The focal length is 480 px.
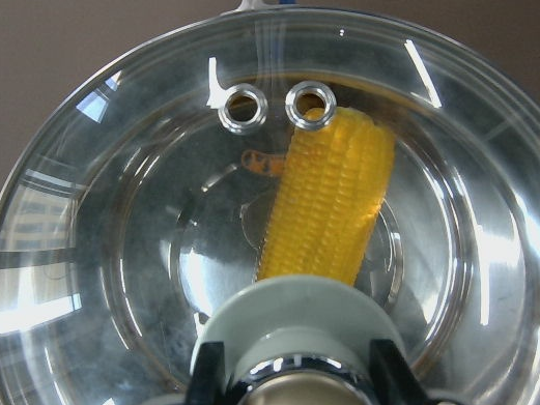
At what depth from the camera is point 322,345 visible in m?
0.142

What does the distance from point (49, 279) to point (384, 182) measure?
15.4cm

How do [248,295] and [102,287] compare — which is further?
[102,287]

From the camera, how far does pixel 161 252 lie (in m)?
0.275

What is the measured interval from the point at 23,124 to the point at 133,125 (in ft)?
0.498

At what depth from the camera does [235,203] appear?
0.925 ft

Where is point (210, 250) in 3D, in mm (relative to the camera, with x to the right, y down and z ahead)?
(-35, 28, 287)

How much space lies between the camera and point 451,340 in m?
0.266

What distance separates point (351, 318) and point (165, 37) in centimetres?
11.9

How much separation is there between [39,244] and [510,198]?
7.63 inches

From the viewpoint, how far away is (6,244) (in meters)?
0.182

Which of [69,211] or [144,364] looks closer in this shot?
[69,211]

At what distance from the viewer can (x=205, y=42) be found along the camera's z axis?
18.0cm

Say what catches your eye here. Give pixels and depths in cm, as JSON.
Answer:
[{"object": "corn", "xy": [336, 192], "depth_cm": 21.6}, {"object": "lid", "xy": [114, 254], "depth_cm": 25.4}]

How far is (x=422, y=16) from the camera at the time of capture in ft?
0.954

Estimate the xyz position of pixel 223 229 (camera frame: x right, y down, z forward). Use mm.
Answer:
(-28, 16, 286)

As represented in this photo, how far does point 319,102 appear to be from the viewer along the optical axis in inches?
8.23

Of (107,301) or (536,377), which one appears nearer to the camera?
(536,377)
